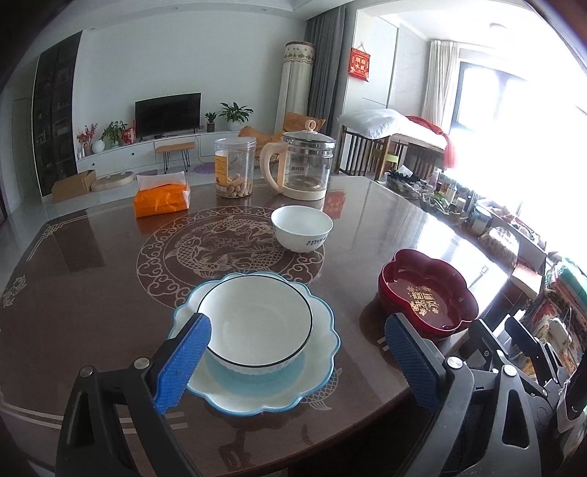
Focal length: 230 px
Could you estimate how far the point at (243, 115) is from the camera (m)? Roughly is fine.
2.46 metres.
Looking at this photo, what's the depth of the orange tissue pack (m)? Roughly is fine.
0.47 metres.
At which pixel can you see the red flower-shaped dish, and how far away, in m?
(427, 294), 0.33 metres
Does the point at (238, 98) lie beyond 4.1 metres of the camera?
No.
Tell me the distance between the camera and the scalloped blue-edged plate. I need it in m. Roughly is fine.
0.20 metres.
